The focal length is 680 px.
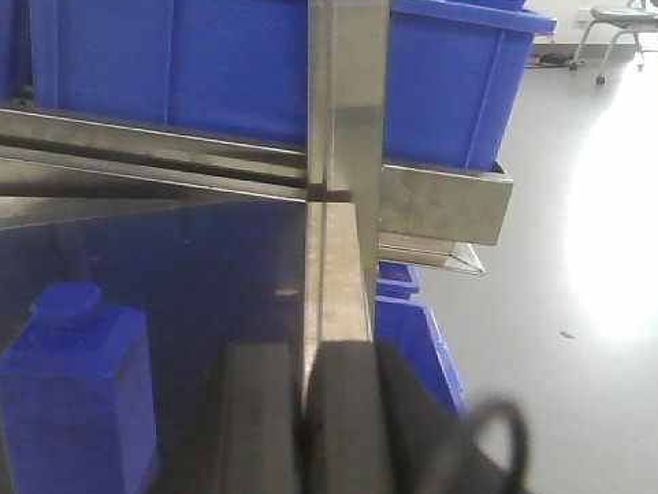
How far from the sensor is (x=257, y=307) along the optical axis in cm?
40.7

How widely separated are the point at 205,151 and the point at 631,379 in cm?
126.9

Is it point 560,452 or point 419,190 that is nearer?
point 419,190

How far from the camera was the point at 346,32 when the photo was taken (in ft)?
1.689

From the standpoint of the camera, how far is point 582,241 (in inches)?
84.97

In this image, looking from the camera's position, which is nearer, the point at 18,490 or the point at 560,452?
the point at 18,490

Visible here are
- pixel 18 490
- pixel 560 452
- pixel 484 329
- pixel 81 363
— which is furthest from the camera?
pixel 484 329

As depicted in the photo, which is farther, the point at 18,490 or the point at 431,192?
the point at 431,192

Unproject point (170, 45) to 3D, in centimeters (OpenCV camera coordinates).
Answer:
(-14.3, -18.2, 58.9)

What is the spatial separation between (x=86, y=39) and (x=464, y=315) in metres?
1.353

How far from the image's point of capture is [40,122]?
590mm

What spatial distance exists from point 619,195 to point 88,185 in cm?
233.8

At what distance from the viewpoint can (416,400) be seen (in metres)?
0.100

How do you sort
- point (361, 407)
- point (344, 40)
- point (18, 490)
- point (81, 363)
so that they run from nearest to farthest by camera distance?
point (361, 407) < point (81, 363) < point (18, 490) < point (344, 40)

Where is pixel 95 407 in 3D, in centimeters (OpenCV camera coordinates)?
(-8.6, 5.9, 24.7)

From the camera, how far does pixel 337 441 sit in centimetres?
9.1

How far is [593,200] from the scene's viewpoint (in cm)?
246.6

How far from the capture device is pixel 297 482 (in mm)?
83

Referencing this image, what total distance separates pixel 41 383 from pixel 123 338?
0.032 metres

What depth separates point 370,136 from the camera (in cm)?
55.3

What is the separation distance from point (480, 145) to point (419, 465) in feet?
1.894

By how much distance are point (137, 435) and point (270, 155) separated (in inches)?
14.74

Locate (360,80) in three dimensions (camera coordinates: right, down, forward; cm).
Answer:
(2.5, -13.5, 53.1)
